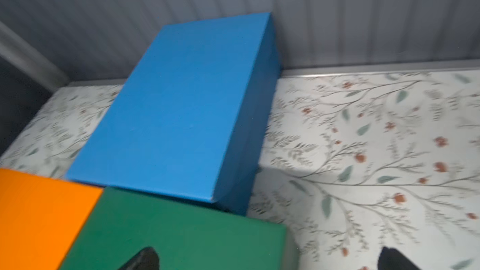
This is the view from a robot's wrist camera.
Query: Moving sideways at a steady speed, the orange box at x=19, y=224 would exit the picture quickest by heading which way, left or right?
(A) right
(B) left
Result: (B)
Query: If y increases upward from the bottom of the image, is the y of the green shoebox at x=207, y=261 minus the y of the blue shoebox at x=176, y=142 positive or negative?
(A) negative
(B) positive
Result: (A)
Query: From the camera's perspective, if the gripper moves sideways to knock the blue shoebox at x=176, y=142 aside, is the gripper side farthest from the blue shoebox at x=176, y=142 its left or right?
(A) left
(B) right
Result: (B)
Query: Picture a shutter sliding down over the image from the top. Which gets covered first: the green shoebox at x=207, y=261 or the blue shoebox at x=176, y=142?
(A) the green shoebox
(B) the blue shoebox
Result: (B)
